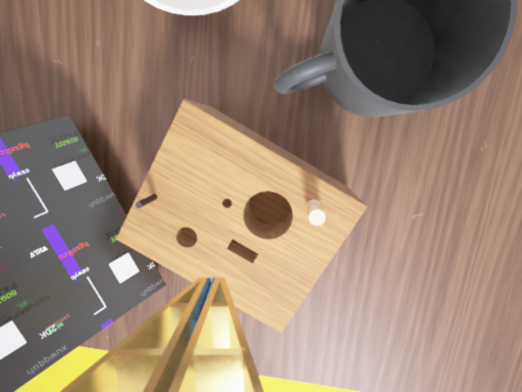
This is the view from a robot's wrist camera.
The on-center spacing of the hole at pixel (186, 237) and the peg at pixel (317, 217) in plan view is 8.7 cm.
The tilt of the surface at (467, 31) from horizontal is 90°.
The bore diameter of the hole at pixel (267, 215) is 3.2 cm.
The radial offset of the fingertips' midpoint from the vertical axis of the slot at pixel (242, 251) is 1.1 cm.
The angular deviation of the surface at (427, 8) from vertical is 0°.
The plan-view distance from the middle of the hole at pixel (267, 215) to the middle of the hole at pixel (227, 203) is 2.8 cm.
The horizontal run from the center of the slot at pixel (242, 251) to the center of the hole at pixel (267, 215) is 3.0 cm.
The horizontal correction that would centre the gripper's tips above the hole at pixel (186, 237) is 3.7 cm.
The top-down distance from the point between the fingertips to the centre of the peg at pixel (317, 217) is 5.2 cm.
